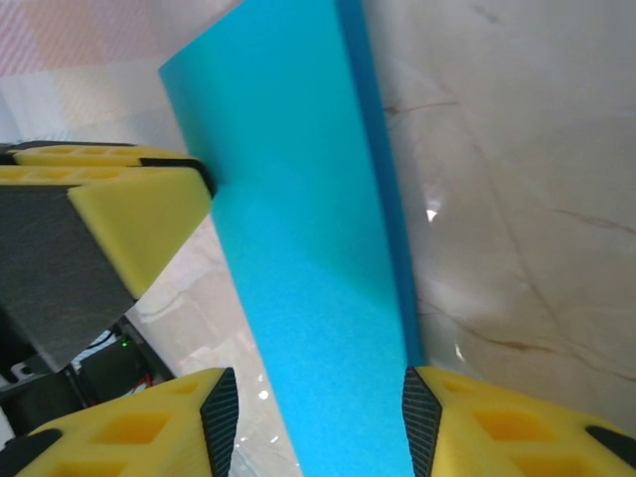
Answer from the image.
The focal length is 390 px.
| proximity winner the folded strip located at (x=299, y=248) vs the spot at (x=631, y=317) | the spot at (x=631, y=317) |
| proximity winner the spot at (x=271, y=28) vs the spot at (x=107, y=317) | the spot at (x=271, y=28) |
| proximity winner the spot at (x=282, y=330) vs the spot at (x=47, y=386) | the spot at (x=282, y=330) |
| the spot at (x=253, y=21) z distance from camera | 9.1 cm |
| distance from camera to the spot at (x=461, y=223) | 7.7 cm |
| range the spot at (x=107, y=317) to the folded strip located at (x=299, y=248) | 5.9 cm |
